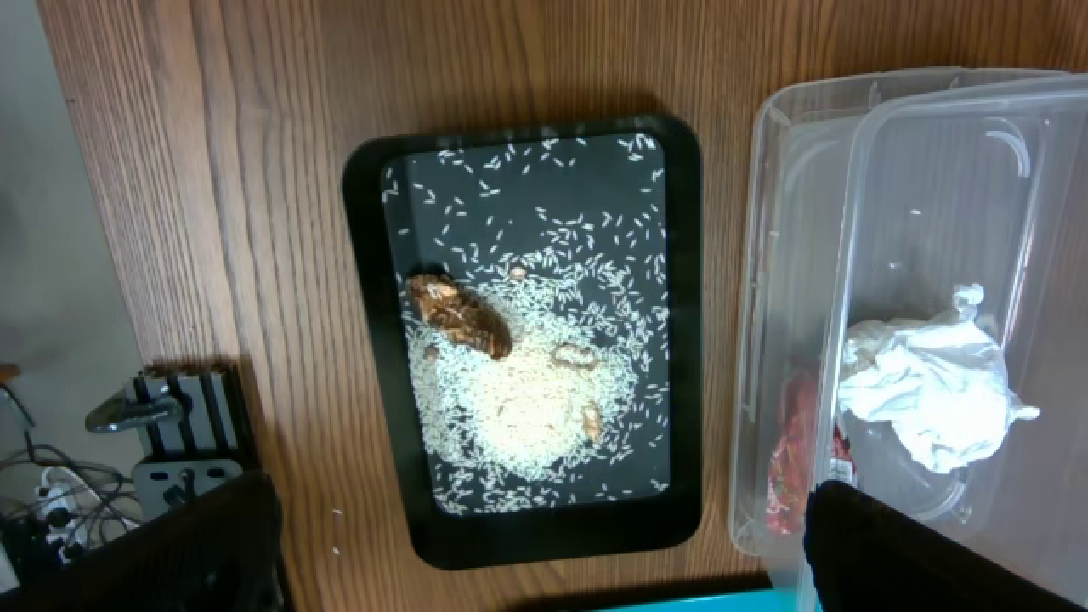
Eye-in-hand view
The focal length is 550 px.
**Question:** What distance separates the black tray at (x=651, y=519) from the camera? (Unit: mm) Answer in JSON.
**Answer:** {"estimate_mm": 395}

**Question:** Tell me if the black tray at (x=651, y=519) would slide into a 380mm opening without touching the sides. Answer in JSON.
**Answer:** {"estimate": true}

